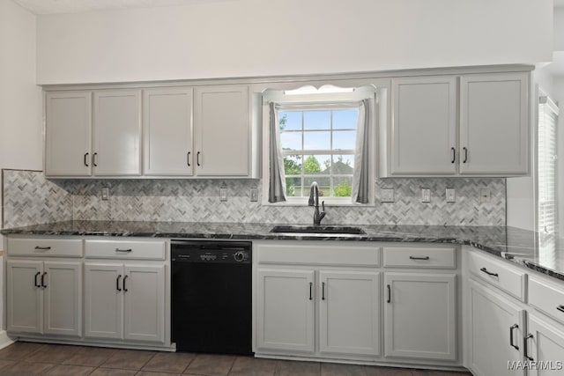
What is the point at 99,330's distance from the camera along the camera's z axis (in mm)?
2678

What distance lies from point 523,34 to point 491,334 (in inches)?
86.4

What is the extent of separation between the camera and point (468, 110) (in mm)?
2627

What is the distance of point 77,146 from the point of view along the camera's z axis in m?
3.07

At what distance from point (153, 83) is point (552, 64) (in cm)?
338

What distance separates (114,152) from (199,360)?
185 cm

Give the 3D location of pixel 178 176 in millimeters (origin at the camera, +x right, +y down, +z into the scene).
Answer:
(-885, -98, 2973)

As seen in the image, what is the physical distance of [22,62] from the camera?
9.75ft

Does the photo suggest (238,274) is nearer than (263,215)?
Yes

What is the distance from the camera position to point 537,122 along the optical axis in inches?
110

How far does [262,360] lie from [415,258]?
1.31 meters

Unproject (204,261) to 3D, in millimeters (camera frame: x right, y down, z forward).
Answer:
(-570, 541, 2543)

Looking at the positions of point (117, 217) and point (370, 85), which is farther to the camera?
point (117, 217)

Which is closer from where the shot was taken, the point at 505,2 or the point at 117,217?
the point at 505,2

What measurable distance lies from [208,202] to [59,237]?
1210 millimetres

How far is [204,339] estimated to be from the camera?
101 inches

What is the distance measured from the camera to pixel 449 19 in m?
2.71

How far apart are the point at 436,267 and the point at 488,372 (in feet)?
2.12

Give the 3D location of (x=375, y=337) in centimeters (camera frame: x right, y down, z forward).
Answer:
(65, 104, 241)

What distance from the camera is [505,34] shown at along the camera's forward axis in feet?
8.70

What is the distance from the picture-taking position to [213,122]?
2.91 meters
